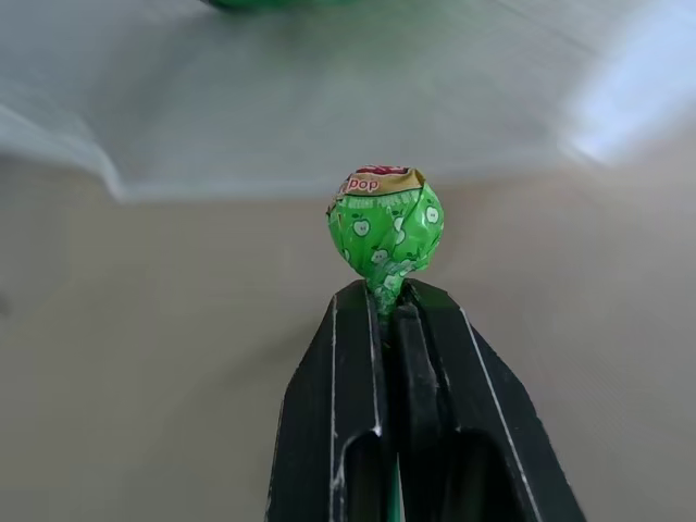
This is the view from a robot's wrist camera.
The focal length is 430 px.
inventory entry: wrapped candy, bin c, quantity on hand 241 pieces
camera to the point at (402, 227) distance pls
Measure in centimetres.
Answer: Around 8.5 cm
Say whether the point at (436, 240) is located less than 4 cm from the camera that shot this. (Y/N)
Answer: N
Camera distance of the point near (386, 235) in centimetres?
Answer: Around 8.5 cm
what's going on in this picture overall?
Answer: a black gripper is holding a wrapped lollipop upright over a plain beige surface. behind it there's a blurry whitish sheet that looks like plastic, with a bit of something green at the top edge.
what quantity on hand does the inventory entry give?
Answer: 241 pieces
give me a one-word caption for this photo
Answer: lollipop
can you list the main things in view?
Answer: wrapped lollipop, black gripper, whitish plastic sheet
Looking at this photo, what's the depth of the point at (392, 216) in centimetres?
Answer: Around 8.5 cm
